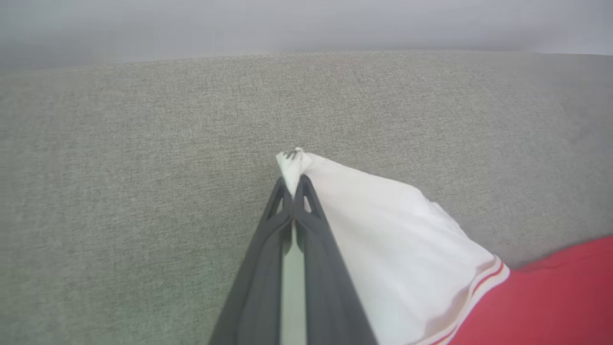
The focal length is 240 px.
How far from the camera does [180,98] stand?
178 millimetres

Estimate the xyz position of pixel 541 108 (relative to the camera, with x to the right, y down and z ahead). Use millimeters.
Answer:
(264, -62, 250)

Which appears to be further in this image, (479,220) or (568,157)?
(568,157)

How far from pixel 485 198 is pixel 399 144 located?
0.086 m

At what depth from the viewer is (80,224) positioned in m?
0.138

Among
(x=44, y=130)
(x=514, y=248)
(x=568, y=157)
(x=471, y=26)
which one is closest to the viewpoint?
(x=44, y=130)

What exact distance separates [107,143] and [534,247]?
34.2cm

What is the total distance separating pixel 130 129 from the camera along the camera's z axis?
0.535 feet

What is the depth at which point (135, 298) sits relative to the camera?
13.2 cm

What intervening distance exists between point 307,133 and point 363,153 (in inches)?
1.86

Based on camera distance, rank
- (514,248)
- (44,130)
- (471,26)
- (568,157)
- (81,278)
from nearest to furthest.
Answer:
(81,278)
(44,130)
(514,248)
(568,157)
(471,26)

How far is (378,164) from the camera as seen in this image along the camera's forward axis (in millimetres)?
186

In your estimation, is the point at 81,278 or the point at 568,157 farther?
the point at 568,157

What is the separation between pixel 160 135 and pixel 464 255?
237 millimetres

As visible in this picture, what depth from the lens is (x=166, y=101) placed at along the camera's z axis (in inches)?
6.90

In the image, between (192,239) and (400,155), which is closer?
(192,239)

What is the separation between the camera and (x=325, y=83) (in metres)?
0.207

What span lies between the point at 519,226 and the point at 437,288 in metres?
0.102

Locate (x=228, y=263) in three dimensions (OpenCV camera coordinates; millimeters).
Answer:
(-48, 62, 145)

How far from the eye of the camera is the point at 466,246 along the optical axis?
0.567ft

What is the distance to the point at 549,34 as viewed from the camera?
0.422m

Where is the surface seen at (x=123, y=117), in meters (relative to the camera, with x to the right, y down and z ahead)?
(-0.131, -0.033, 0.165)

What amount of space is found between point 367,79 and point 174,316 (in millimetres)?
230
